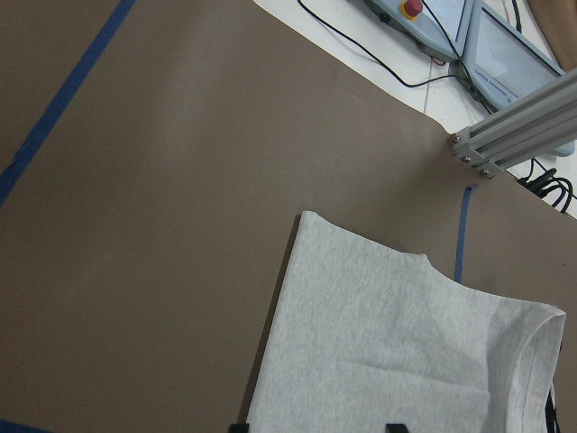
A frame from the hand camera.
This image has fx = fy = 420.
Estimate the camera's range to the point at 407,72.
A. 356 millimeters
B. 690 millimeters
B
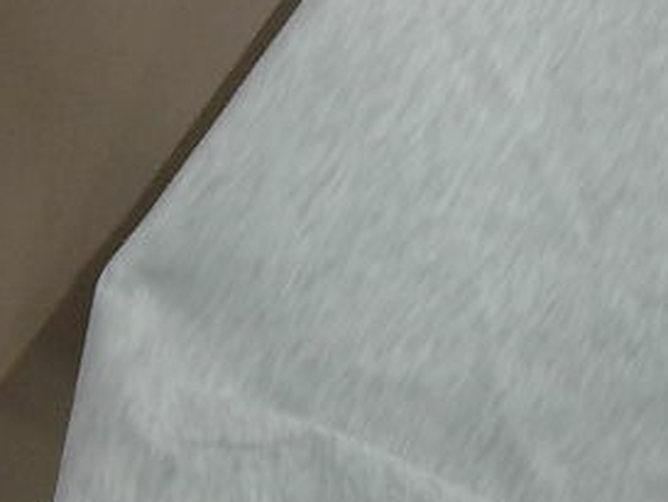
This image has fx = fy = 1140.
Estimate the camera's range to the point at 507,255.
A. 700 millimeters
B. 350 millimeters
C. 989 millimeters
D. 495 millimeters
B
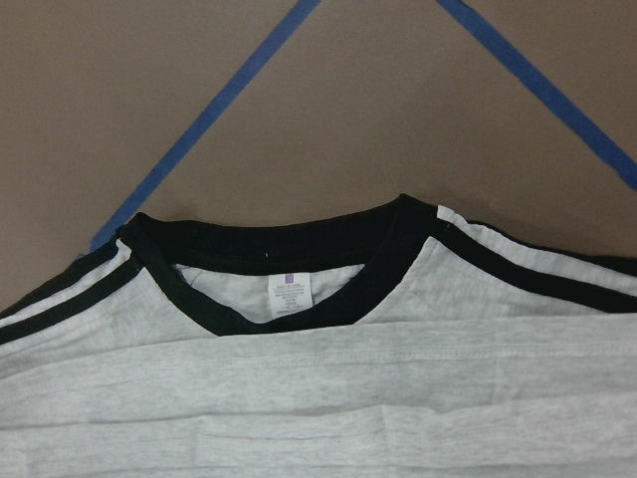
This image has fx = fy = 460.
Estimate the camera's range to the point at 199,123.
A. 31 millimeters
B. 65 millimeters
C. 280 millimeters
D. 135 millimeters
C
